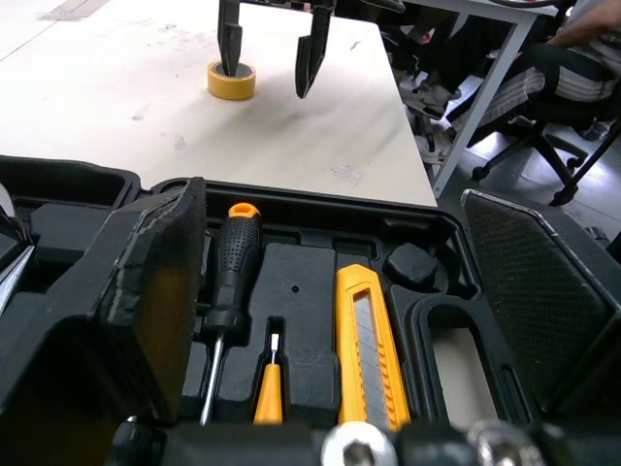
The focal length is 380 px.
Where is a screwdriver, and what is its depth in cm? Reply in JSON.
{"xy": [238, 240], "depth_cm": 20.2}
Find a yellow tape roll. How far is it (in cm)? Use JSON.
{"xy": [229, 87], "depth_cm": 36.9}
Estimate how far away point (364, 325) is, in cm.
18.8
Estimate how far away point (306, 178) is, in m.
0.30
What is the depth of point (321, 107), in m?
0.40
